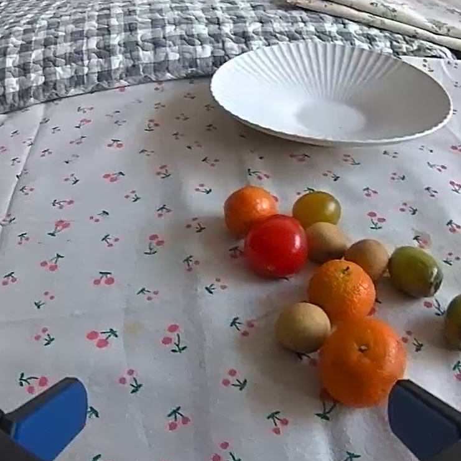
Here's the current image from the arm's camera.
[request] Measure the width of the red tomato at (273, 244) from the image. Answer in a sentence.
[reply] I'd put it at 0.037 m.
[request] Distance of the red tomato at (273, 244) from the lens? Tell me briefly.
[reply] 0.267 m from the camera.
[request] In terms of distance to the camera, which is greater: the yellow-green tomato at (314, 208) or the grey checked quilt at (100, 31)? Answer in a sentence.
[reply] That's the grey checked quilt.
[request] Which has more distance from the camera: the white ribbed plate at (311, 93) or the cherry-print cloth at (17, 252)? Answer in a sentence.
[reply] That's the white ribbed plate.
